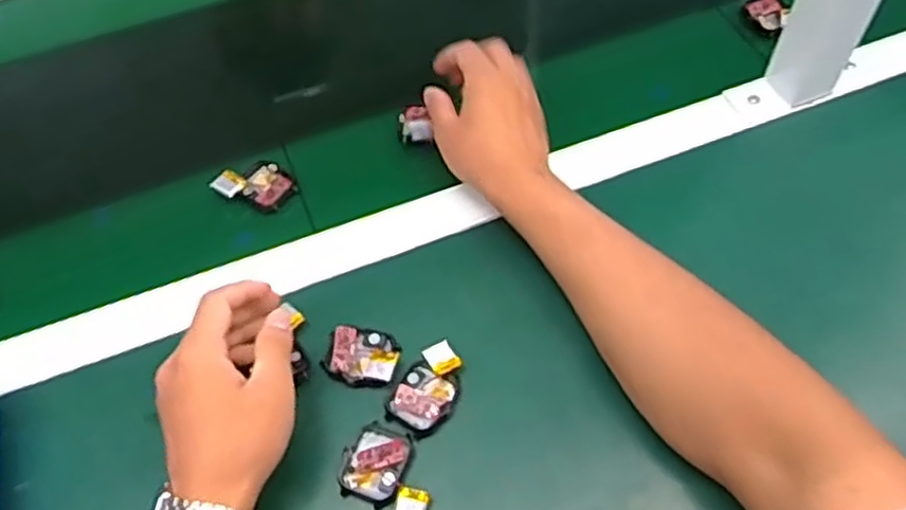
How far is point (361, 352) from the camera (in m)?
0.504
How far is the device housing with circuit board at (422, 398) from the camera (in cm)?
49.4
